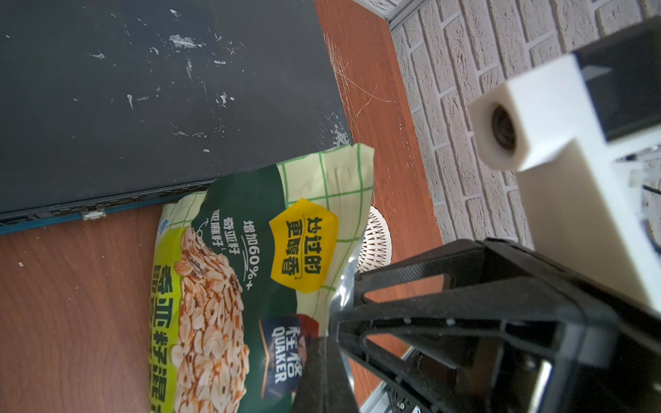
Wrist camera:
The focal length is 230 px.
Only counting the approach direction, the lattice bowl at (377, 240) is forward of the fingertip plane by 25.8 cm.
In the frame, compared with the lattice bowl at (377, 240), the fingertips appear lower.
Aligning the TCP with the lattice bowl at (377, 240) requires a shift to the right.
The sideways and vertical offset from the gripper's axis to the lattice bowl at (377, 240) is 8.5 cm to the right and 12.1 cm down.
